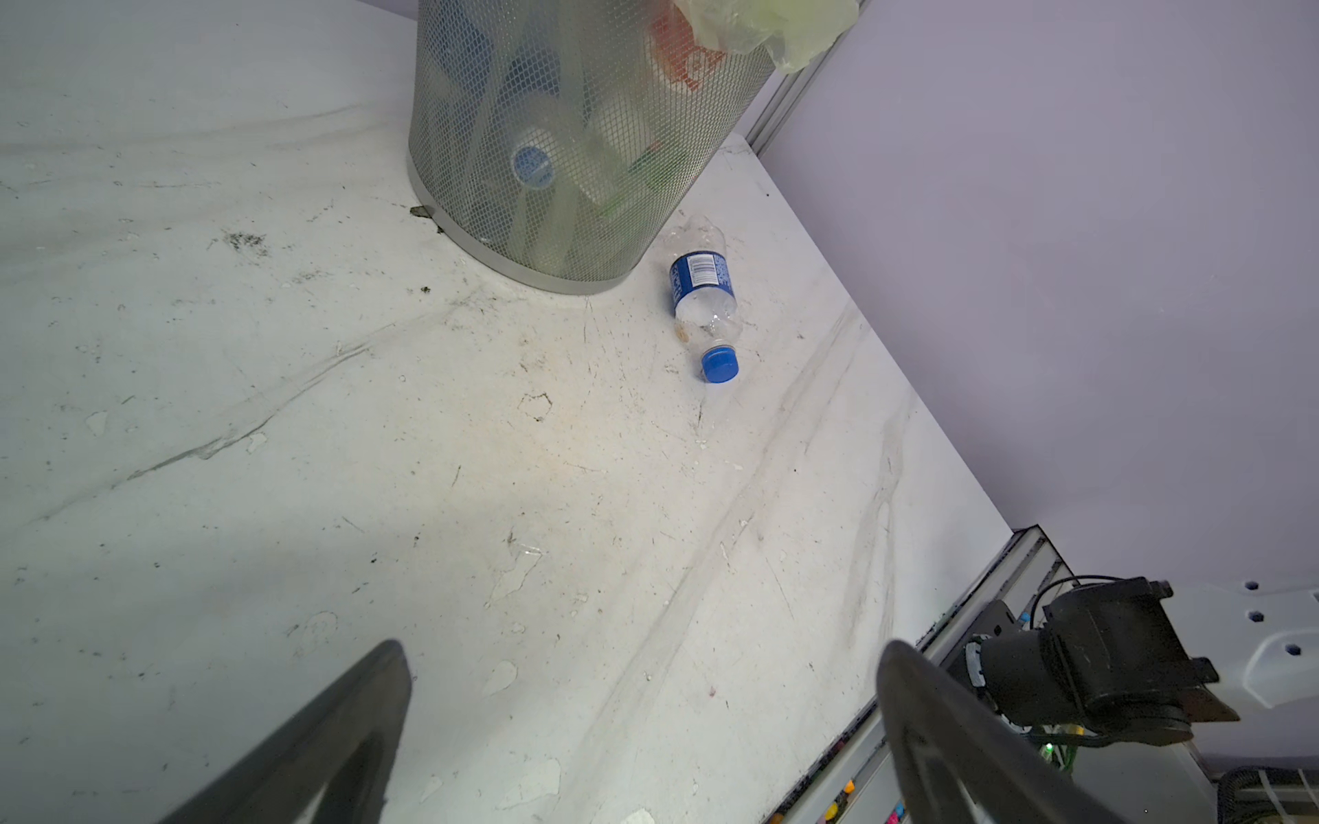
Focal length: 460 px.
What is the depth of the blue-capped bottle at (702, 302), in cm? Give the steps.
Real size ≈ 5.6 cm
Endpoints: (675, 309), (734, 296)
Size in pixels = sqrt((734 - 675)^2 + (309 - 296)^2) = 60 px
Distance = focal length * real size / size in pixels = 460 * 5.6 / 60 = 42.9 cm
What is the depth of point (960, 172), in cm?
63.7
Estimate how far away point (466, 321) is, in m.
0.33
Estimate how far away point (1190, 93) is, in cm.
47.7
